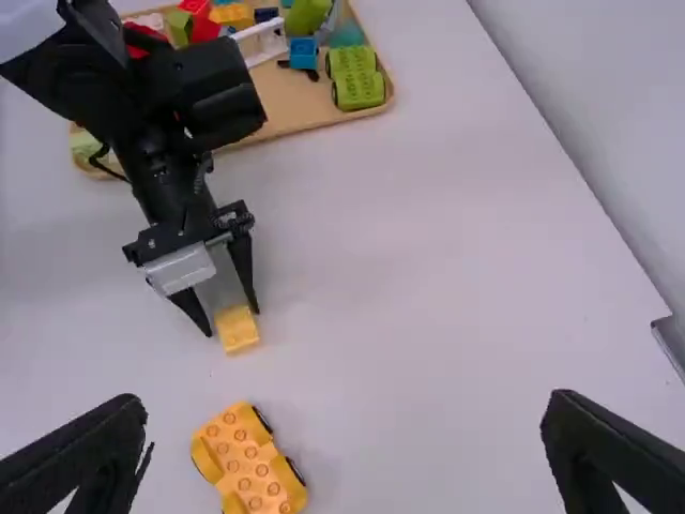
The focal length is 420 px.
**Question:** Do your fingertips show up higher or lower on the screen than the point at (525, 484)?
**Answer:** Higher.

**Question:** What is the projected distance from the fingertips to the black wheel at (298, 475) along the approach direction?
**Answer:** Approximately 14.5 centimeters.

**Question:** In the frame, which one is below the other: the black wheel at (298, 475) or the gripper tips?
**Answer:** The black wheel at (298, 475).

